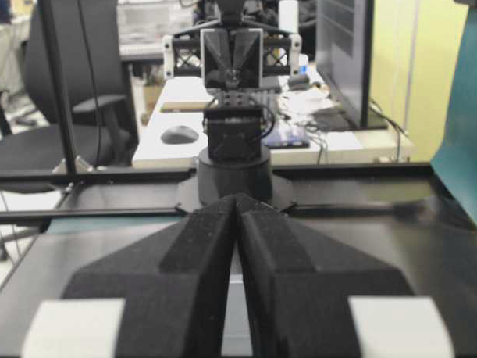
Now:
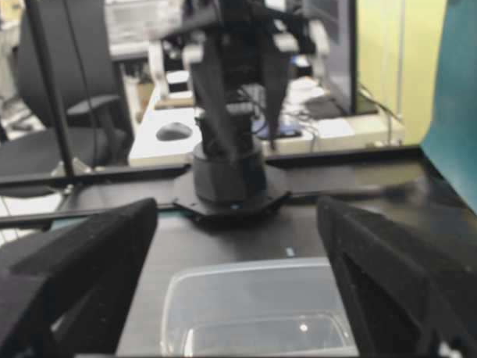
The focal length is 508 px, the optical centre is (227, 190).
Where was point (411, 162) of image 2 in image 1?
[422, 181]
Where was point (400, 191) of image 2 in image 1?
[410, 209]
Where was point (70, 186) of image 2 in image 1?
[71, 184]
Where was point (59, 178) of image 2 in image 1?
[60, 175]
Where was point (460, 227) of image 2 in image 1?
[470, 250]
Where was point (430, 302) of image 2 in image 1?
on the gripper
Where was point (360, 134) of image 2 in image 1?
[368, 149]
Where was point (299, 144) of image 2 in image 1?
[306, 156]
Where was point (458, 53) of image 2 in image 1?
[476, 72]
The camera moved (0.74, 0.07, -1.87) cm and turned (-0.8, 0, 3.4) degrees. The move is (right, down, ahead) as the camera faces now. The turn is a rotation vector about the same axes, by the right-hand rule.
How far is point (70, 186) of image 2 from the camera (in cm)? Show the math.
Match in image 1: (71, 184)
Lens distortion: small
Without the rotation = (71, 184) rotated by (0.8, 0, -3.4) degrees = (71, 186)
Parallax in x = 71 − 70 = 1 px, too small to triangulate
Depth by eye ≈ 93.9 cm
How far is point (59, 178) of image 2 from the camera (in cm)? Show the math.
Match in image 1: (60, 175)
Lens distortion: small
Without the rotation = (60, 175) rotated by (0.8, 0, -3.4) degrees = (59, 178)
Parallax in x = 59 − 59 = 0 px, too small to triangulate
Depth by eye ≈ 96.5 cm
